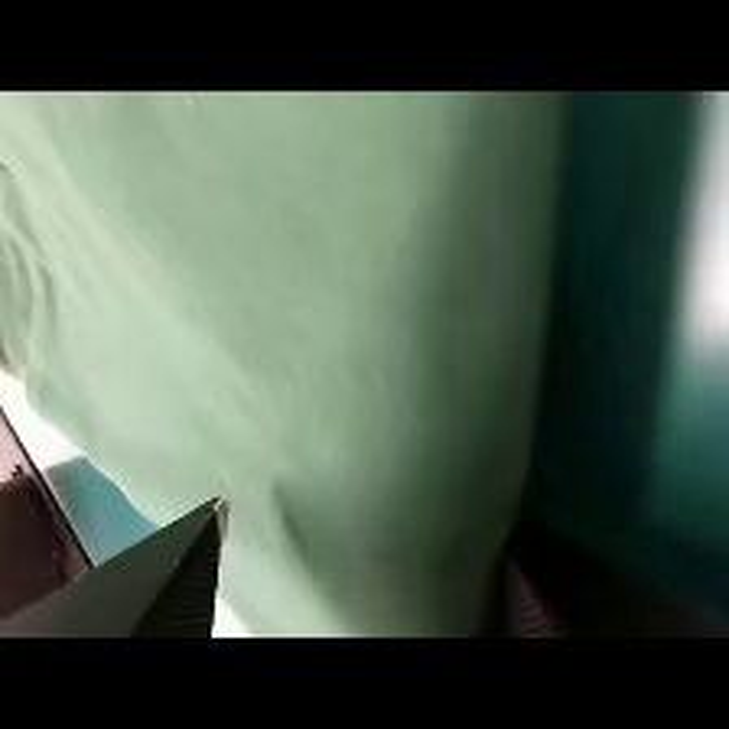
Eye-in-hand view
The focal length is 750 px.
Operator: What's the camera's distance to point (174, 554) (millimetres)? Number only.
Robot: 131
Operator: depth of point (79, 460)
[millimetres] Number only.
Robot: 484
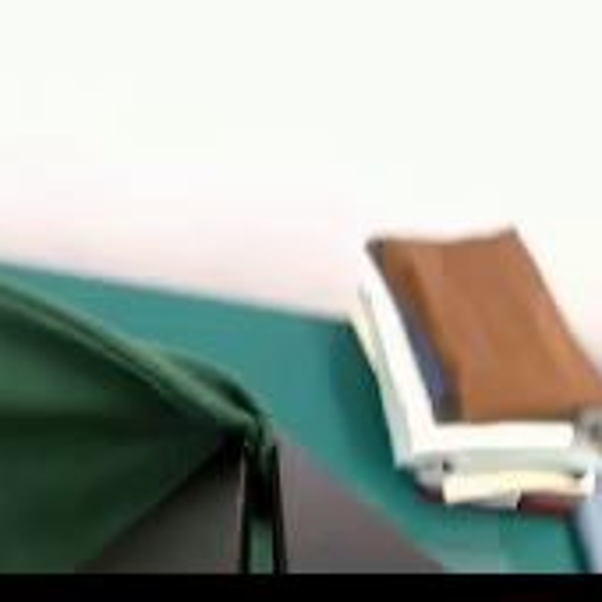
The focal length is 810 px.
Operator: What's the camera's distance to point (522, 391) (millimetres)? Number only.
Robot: 294
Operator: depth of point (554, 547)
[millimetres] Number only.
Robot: 318
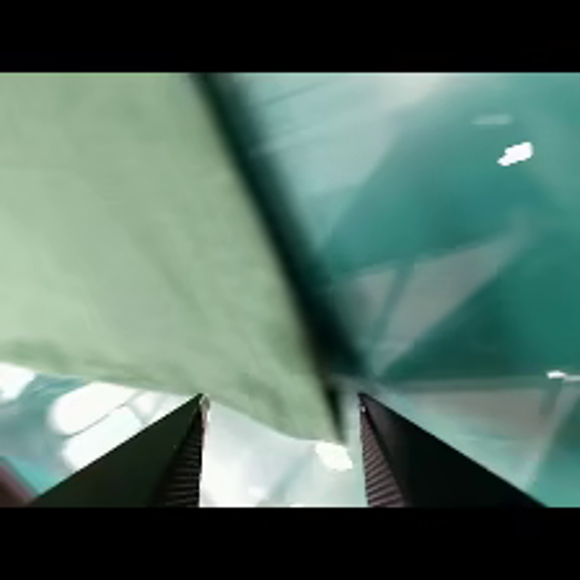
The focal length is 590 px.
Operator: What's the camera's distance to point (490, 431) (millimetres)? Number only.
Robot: 175
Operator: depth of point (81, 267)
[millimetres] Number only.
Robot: 224
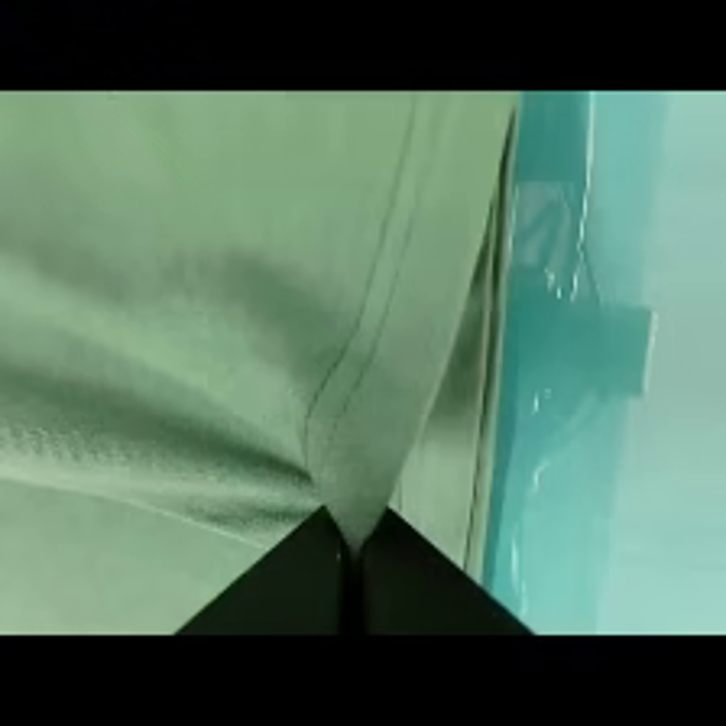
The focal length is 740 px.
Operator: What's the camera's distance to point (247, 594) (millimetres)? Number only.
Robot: 115
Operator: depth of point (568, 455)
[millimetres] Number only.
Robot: 252
